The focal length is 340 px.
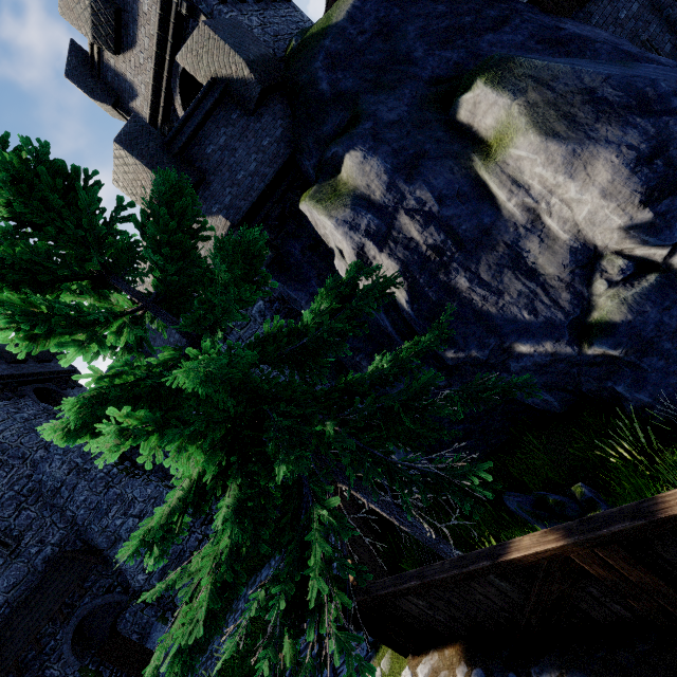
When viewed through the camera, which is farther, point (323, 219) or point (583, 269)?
point (323, 219)

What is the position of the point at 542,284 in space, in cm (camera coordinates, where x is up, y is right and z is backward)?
(99, 370, -616)

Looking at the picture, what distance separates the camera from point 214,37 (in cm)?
781

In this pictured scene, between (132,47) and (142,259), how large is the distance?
10424 millimetres

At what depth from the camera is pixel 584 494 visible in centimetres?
478

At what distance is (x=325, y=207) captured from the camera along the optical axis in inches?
305

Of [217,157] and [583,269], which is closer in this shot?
[583,269]

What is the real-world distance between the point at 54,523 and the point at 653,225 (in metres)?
22.1

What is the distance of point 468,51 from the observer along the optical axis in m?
7.73

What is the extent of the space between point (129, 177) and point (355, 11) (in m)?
7.10

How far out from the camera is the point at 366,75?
8.12 m

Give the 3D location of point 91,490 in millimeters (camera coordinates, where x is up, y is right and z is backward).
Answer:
(-6639, -10803, -14805)

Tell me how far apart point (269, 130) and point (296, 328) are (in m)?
6.41

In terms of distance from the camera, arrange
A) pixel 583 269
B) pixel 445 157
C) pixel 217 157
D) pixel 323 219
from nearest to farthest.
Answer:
pixel 583 269, pixel 445 157, pixel 323 219, pixel 217 157

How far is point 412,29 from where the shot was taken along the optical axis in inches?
319

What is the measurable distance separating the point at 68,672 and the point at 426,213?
23.0 meters

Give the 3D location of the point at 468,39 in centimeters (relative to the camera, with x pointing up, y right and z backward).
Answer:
(691, 300, -782)

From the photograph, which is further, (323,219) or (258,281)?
(323,219)

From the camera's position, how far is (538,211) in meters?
6.18

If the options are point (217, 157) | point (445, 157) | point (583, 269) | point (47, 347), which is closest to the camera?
point (47, 347)

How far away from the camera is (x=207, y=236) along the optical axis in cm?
506

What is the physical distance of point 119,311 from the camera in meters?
4.52

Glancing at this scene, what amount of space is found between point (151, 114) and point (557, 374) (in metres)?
15.5
